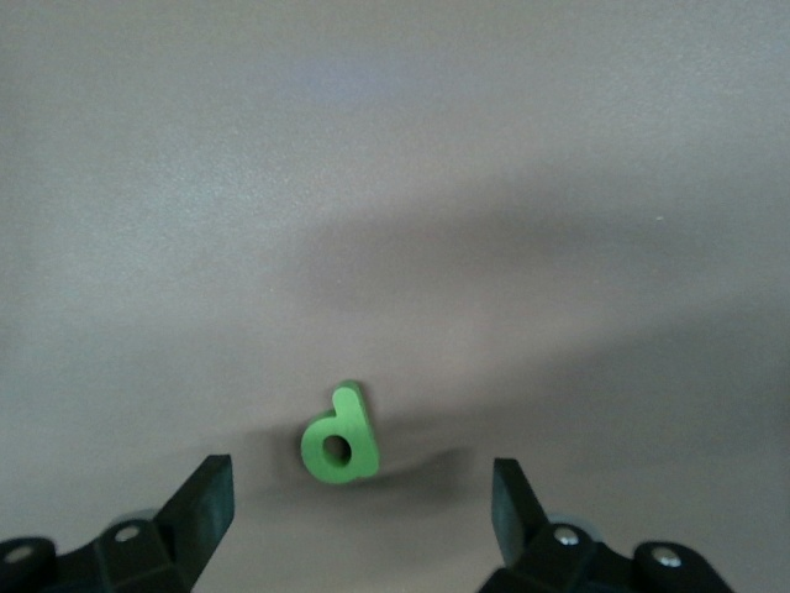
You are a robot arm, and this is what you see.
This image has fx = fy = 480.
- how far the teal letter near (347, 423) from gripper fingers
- I'd put it at 21 millimetres.
